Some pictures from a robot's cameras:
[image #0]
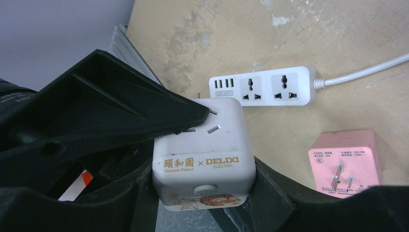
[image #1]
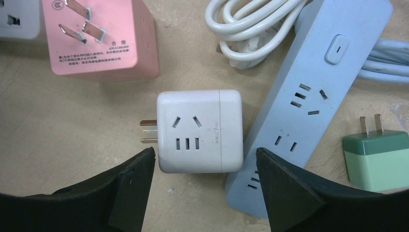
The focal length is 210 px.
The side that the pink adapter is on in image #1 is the left.
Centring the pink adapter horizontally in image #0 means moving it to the left.
